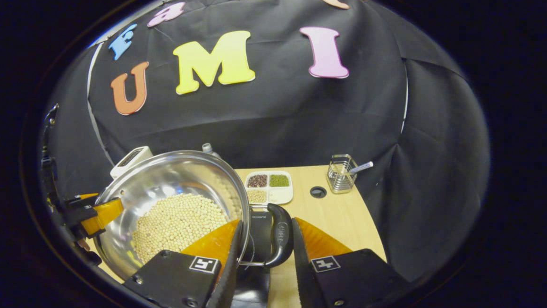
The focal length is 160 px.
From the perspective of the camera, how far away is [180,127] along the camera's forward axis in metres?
0.623

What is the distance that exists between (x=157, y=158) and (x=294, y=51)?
61.6cm

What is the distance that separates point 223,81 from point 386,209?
113.1 centimetres

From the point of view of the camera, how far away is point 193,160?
22.3cm

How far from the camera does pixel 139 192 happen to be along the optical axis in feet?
0.613

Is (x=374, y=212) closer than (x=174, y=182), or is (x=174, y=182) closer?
(x=174, y=182)

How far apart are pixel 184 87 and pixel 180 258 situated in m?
0.723

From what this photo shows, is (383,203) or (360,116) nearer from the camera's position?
(360,116)

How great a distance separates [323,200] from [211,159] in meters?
0.355

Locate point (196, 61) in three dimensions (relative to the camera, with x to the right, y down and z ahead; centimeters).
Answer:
(-32.7, -47.2, 48.3)

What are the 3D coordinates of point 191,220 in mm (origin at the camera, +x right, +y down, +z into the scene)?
(-118, 109, 179)

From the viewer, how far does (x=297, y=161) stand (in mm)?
718

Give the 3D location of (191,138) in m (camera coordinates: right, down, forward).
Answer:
(-0.392, -0.092, 0.657)

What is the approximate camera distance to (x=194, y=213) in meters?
0.191

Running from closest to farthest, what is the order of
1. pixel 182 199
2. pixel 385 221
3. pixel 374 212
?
pixel 182 199, pixel 385 221, pixel 374 212

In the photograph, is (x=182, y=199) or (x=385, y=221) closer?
(x=182, y=199)

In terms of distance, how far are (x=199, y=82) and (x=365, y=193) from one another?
1.139 metres

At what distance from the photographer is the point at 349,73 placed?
1.608 feet

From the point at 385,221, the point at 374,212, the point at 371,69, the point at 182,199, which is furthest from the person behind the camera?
the point at 374,212

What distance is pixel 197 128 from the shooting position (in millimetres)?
635

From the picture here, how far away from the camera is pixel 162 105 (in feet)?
1.817

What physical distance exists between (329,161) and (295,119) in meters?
0.287

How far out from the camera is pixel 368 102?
1.772 ft
